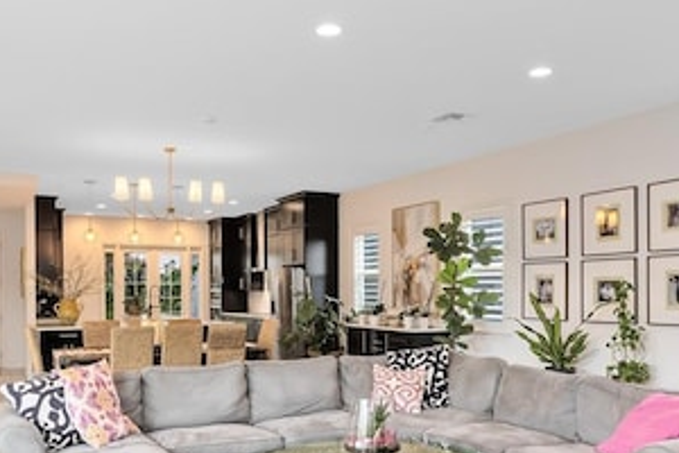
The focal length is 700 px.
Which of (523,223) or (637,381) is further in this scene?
(523,223)

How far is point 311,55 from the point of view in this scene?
4389 mm

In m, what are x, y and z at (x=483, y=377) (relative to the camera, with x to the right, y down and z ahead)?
(1.03, 1.09, 4.97)

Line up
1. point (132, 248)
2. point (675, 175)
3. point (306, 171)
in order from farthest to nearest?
point (132, 248) → point (306, 171) → point (675, 175)

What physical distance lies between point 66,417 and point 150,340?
231 cm

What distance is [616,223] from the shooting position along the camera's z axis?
20.0ft

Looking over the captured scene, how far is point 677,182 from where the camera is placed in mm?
5610

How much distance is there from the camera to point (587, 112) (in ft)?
19.3

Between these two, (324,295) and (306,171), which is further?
(324,295)

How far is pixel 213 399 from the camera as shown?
185 inches

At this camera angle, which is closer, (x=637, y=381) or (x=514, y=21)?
(x=514, y=21)

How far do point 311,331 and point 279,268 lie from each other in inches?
72.8

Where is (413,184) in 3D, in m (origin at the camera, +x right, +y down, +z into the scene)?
(0.89, -0.49, 8.74)

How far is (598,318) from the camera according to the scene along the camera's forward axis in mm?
6211

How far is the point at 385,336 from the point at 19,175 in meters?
4.84

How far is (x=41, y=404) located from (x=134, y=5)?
2.23m

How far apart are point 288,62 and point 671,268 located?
344cm

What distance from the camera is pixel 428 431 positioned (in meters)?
4.39

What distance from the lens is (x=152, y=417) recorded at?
4494mm

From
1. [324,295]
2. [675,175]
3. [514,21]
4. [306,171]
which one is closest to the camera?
[514,21]

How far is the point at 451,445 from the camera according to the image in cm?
387

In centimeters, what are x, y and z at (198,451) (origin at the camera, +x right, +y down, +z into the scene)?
(-86, 137, 410)

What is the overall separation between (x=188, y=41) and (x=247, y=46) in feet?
1.11
